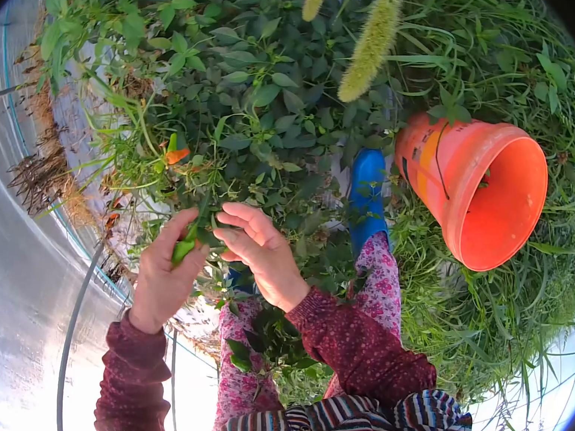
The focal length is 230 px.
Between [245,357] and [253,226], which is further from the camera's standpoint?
[245,357]

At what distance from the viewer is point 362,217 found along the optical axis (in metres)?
0.50

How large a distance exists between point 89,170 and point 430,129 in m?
1.02

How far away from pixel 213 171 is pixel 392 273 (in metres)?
0.40

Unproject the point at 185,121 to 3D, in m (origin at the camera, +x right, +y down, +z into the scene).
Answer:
(-0.228, -0.216, 0.452)

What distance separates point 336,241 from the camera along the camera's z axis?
2.379ft

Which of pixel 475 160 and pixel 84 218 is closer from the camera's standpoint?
pixel 475 160

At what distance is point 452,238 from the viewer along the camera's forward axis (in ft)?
1.12

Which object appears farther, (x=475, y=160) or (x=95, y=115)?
(x=95, y=115)

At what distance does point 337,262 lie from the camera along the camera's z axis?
0.44m

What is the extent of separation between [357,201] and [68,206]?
3.546ft

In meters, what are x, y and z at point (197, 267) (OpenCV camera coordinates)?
(-0.102, 0.059, 0.243)

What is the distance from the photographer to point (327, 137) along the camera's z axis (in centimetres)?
45.4

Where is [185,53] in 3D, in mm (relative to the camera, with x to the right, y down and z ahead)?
(-171, -285, 297)

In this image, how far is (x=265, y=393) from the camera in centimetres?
36.5

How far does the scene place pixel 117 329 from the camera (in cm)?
19.2

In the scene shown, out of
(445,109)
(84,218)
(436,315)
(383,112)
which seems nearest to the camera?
(445,109)

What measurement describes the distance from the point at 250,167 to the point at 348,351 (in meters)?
0.40

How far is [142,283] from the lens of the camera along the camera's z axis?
20.3 cm

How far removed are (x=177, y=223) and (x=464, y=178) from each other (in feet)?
1.39

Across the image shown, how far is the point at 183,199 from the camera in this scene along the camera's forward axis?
542 millimetres

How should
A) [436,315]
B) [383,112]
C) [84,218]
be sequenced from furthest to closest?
[436,315], [84,218], [383,112]

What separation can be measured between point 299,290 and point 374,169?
0.39 metres
